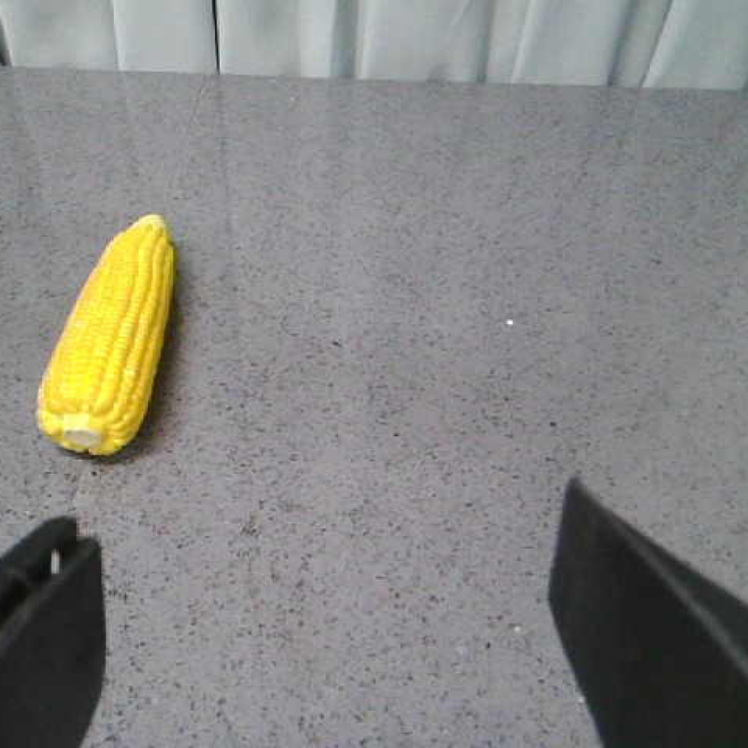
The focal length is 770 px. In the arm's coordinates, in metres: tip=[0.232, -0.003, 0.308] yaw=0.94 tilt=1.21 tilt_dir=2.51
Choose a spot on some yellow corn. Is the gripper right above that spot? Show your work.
Yellow corn: at (97, 382)
Going straight down, the gripper lands: below the picture
Offset right in the picture ≈ -0.104 m
Offset up in the picture ≈ 0.194 m
Picture right, in the arm's axes = (cos(yaw), sin(yaw)) = (cos(0.94), sin(0.94)) = (0.590, 0.808)
Picture up, in the arm's axes = (-sin(yaw), cos(yaw)) = (-0.808, 0.590)
Move = offset right × picture right + offset up × picture up = -0.104 × (0.590, 0.808) + 0.194 × (-0.808, 0.590) = (-0.218, 0.030) m
Target = tip + move = (0.232, -0.003) + (-0.218, 0.030) = (0.014, 0.027) m
Distance to move = √((-0.218)² + 0.030²) = 0.220 m
Lined up (within 0.02 m)? 0.220 ≥ 0.02, so no
